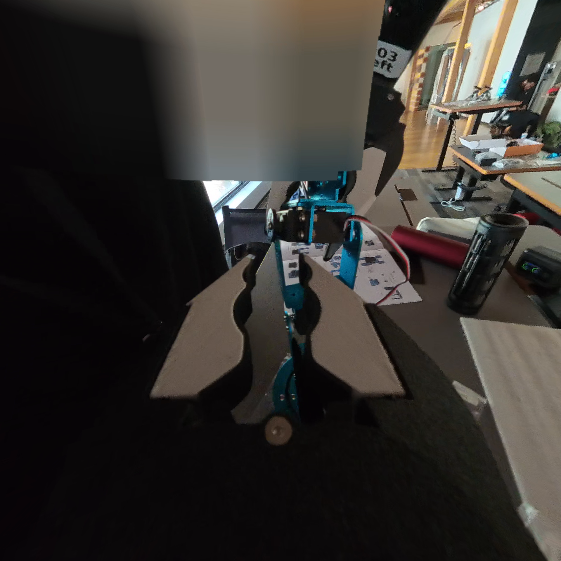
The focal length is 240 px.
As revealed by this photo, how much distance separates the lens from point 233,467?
0.046m

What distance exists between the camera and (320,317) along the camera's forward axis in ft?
0.288

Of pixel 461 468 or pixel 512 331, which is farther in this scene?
pixel 512 331

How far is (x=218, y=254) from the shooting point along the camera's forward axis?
41.8 cm

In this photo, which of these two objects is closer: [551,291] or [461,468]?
[461,468]

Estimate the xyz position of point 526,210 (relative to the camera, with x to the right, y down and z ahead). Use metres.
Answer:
(2.399, -0.683, 2.297)

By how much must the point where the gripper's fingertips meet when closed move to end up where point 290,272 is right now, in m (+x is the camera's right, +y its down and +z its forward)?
(0.027, -0.007, 0.466)

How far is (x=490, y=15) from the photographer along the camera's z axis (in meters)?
4.822

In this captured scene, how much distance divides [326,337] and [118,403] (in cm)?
6.1

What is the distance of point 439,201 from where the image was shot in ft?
11.008

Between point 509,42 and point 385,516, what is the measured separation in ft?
27.204

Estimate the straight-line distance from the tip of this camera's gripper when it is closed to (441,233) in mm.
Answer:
614

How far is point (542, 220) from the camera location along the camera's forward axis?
183.7cm

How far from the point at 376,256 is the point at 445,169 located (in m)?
5.092

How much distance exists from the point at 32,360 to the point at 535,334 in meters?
0.637

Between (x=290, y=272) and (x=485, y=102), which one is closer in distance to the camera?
(x=290, y=272)

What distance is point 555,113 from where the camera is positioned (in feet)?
15.675

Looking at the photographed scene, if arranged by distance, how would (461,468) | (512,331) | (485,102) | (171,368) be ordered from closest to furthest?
(461,468)
(171,368)
(512,331)
(485,102)

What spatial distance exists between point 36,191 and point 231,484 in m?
0.207

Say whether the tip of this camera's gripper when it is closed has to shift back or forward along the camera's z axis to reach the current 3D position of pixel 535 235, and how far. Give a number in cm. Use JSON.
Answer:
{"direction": "forward", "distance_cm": 46.5}

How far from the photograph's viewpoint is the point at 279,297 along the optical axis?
0.549 meters

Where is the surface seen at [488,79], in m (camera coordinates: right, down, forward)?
(4.236, -4.088, 4.783)

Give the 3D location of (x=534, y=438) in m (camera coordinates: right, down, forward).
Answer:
(0.307, 0.191, 0.284)

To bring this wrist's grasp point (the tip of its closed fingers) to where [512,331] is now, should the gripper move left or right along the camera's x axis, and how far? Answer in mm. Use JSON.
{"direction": "right", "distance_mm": 397}

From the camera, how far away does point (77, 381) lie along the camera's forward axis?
0.198m

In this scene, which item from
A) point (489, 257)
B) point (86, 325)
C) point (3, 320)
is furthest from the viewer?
point (489, 257)

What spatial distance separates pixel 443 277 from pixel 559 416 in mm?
295
